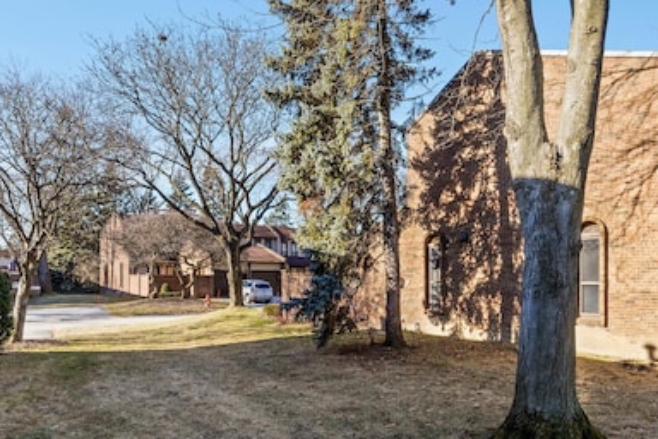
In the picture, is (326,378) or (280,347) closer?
(326,378)

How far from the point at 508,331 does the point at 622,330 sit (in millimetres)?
2748

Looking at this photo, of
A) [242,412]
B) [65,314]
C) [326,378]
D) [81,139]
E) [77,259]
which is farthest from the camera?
[77,259]

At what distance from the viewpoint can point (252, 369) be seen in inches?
416

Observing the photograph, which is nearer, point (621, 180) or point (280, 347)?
point (621, 180)

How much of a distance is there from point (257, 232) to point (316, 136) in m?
35.7

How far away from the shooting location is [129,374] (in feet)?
34.0

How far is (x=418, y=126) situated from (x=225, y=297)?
2590cm

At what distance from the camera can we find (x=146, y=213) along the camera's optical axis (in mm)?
37337

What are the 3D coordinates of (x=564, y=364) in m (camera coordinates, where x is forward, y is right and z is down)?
(4.70, 2.17, 1.33)

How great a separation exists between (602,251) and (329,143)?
6295 millimetres

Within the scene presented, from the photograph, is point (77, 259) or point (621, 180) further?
point (77, 259)

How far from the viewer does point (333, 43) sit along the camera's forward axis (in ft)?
39.7

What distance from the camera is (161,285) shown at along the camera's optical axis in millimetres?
38689

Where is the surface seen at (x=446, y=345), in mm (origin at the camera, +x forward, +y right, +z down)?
(12558, 2827, 3017)

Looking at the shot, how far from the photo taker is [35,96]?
1649cm

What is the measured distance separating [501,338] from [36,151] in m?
13.3

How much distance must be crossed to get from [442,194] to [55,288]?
42459mm

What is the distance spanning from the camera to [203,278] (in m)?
38.3

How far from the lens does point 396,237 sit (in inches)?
466

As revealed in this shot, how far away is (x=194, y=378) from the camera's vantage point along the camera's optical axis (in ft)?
32.3

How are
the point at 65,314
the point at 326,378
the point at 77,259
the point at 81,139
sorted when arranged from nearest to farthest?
the point at 326,378 < the point at 81,139 < the point at 65,314 < the point at 77,259

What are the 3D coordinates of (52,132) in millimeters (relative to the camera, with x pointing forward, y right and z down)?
(16106, -7492, -2323)
